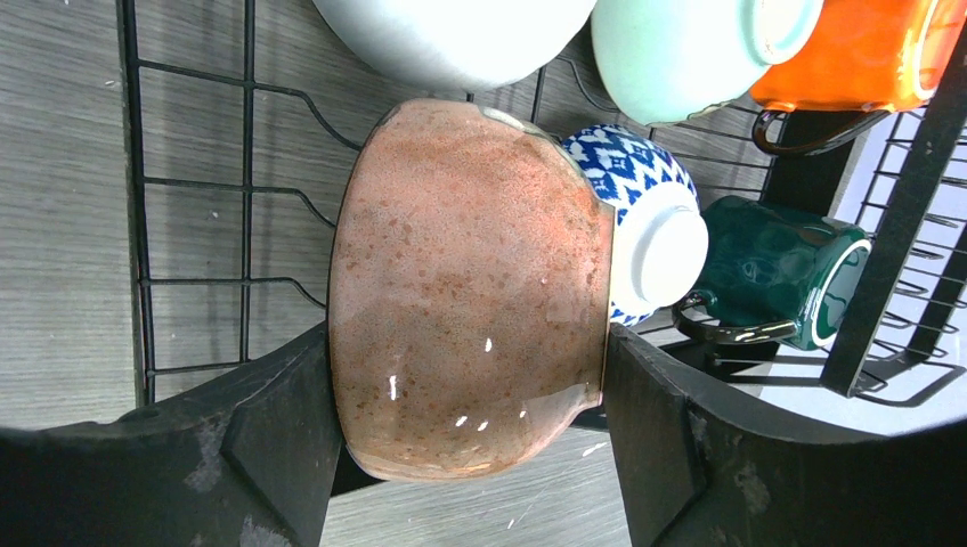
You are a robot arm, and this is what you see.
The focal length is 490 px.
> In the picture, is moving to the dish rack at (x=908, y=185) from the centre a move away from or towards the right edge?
towards
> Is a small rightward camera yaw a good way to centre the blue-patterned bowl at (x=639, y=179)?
yes
